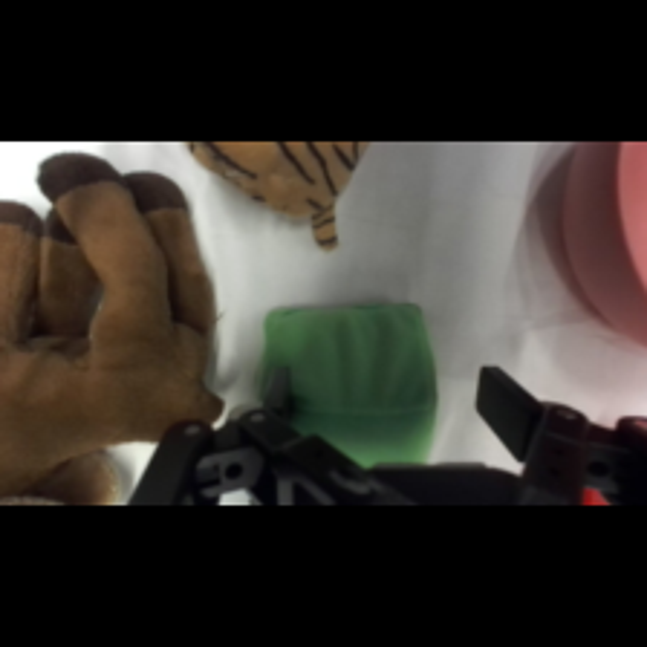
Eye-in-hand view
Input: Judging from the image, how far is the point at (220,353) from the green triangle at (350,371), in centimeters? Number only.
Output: 7.7
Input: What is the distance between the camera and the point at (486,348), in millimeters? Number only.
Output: 199
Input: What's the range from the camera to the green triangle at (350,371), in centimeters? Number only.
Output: 15.5
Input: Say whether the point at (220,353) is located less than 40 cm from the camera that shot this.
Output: yes
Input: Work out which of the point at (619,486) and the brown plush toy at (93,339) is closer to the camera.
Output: point at (619,486)
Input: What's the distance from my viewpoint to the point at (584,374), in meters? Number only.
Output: 0.203
